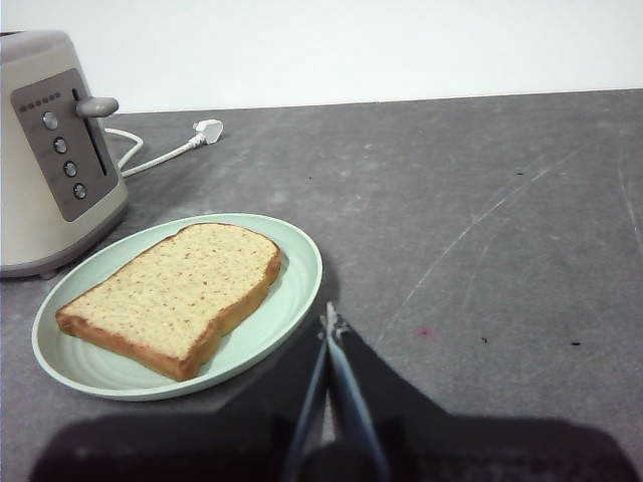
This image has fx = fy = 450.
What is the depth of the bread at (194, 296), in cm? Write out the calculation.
True size ≈ 13.7 cm
Edges: (115, 351), (273, 243)
Size in the image = sqrt((273 - 115)^2 + (351 - 243)^2) = 191 px
Distance = focal length * true size / size in the image = 450 * 13.7 / 191 = 32.3 cm
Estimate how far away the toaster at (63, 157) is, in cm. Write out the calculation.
True size ≈ 19.1 cm
Edges: (63, 33), (63, 263)
Size in the image = 263 - 33 = 230 px
Distance = focal length * true size / size in the image = 450 * 19.1 / 230 = 37.4 cm
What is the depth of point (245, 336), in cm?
30.7
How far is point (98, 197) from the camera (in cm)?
41.9
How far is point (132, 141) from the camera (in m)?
0.691
